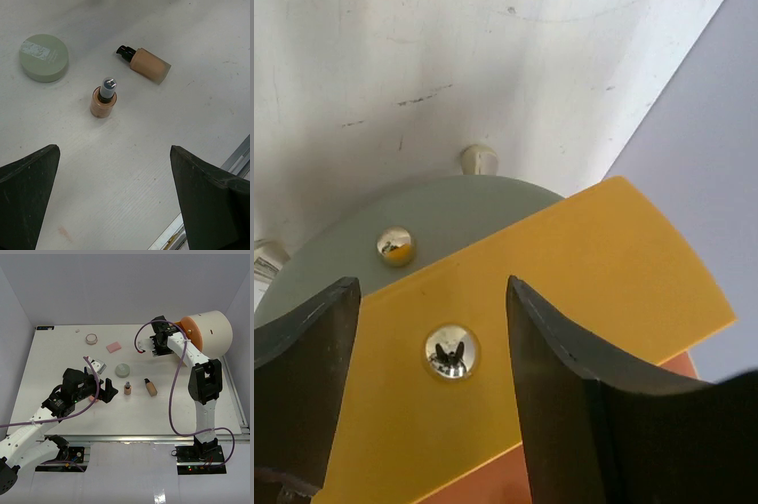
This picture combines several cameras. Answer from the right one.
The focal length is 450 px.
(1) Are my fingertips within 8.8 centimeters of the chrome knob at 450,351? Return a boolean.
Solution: true
